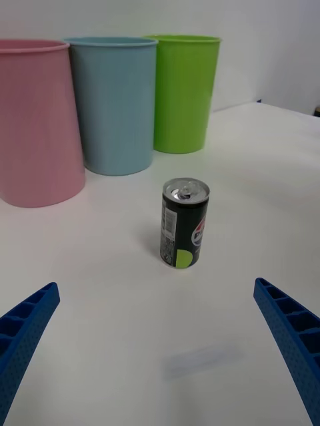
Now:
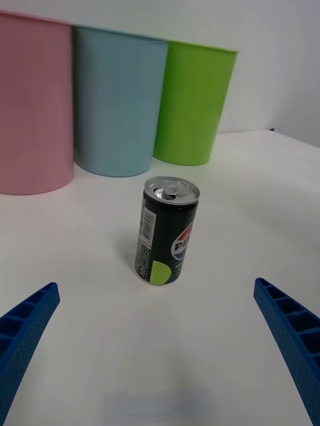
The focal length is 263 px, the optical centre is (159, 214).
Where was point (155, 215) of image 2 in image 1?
[175, 213]
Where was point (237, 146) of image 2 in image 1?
[228, 124]
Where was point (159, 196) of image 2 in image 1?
[176, 196]
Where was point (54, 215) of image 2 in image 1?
[80, 220]
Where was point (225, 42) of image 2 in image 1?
[205, 25]
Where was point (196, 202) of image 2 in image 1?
[207, 198]
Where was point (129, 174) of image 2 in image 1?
[135, 170]
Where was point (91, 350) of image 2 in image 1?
[142, 327]
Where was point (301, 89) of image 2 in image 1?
[284, 56]
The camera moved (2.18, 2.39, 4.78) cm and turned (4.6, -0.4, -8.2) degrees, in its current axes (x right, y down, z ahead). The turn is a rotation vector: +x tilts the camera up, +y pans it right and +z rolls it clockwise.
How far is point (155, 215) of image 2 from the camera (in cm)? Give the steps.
Match in image 1: (175, 213)
Lens distortion: small
With the camera's turn undone = (175, 213) rotated by (-4.6, 0.4, 8.2) degrees = (175, 237)
Shift in y = 237 - 215 = 22 px
Pixels from centre = 237 - 214 = 23 px
Depth = (focal length · move down - pixels from centre · move ahead) / shift = (263 · 2.39 - 23 · 4.78) / 22 = (628.57 - 109.94) / 22 = 518.63 / 22 = 23.6 cm
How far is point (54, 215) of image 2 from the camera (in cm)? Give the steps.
Match in image 1: (80, 220)
Lens distortion: small
With the camera's turn undone = (80, 220) rotated by (-4.6, 0.4, 8.2) degrees = (80, 230)
Shift in x = 80 - 54 = 26 px
Pixels from centre = 80 - 159 = -79 px
Depth = (focal length · move right - pixels from centre · move ahead) / shift = (263 · 2.18 - (-79) · 4.78) / 26 = (573.34 - (-377.62)) / 26 = 950.96 / 26 = 36.6 cm
